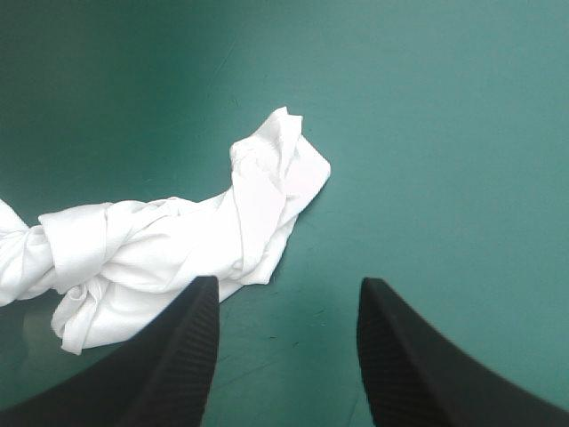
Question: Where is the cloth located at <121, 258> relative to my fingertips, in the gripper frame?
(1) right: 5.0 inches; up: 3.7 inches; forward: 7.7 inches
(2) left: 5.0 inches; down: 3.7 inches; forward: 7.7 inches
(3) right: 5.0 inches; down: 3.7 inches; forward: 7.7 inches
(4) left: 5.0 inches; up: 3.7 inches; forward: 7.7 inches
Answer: (2)

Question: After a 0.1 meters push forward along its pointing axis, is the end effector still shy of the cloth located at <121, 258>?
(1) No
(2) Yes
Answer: (2)

